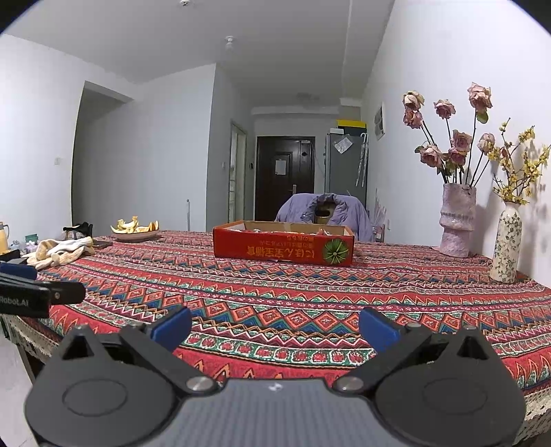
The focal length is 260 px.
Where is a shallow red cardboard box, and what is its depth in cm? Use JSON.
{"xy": [278, 241], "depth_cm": 57.1}
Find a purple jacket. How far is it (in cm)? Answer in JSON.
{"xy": [351, 215], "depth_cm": 146.3}
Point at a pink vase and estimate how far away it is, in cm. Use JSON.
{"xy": [458, 197], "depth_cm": 65.1}
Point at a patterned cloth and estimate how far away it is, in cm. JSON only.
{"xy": [264, 318], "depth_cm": 30.9}
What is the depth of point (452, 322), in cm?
28.0
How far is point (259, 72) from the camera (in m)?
3.061
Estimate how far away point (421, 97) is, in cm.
63.3
